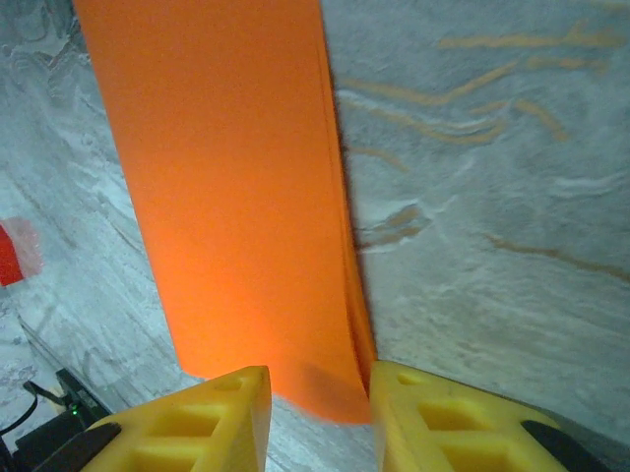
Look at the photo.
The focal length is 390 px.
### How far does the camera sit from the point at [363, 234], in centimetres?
Around 8.1 cm.

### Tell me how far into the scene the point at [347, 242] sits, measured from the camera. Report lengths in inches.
Somewhere near 3.3 in.

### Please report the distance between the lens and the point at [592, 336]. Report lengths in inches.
2.3 in from the camera.

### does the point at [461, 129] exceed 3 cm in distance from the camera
yes

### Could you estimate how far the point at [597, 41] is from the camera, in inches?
Its depth is about 1.8 in.

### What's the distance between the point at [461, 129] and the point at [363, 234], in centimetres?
Somewhere around 2.9 cm.

